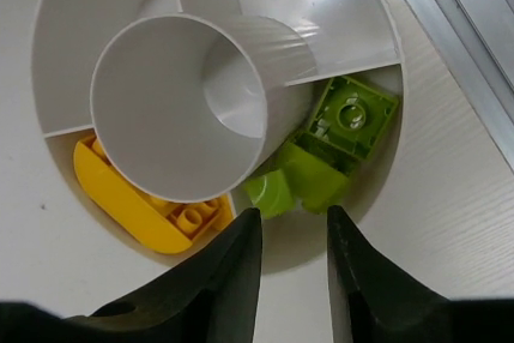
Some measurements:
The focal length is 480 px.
(1) Tell the distance of the fingers tips to the white cup at (192, 98). Report lengths in millimetres.
Solution: 105 mm
